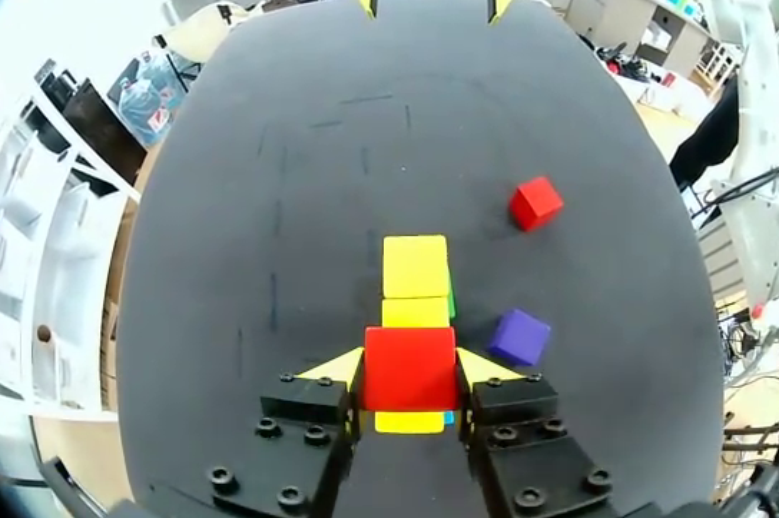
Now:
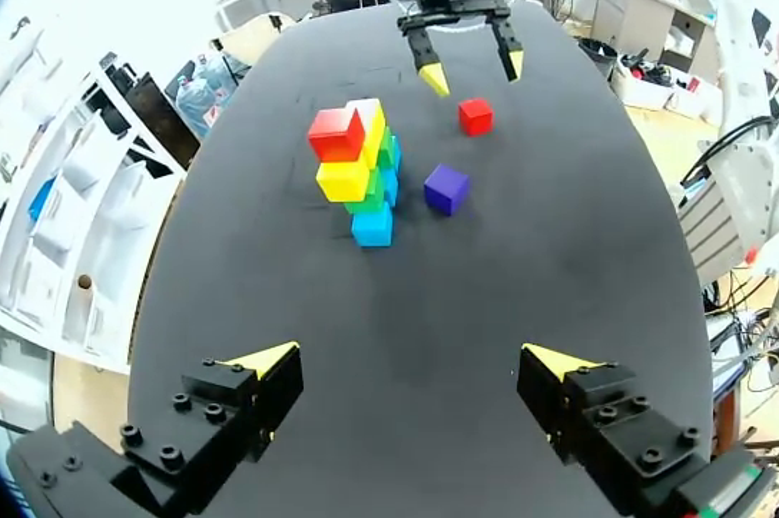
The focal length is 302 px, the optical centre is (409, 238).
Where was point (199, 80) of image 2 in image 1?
[143, 81]
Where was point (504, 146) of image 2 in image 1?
[567, 245]
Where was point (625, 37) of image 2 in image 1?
[603, 30]
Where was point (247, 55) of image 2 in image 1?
[192, 50]
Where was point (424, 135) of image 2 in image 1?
[465, 229]
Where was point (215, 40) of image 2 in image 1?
[159, 37]
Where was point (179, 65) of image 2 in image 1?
[122, 67]
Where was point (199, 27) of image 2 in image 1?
[145, 21]
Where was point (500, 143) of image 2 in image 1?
[562, 241]
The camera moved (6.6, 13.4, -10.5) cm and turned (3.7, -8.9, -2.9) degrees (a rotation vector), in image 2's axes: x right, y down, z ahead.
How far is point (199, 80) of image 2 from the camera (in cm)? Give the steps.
Same point in image 1: (143, 81)
Lens distortion: too large to triangulate
Depth ≈ 145.4 cm
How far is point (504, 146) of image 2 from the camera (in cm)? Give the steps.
Same point in image 1: (567, 245)
Lens distortion: too large to triangulate
Depth ≈ 32.1 cm
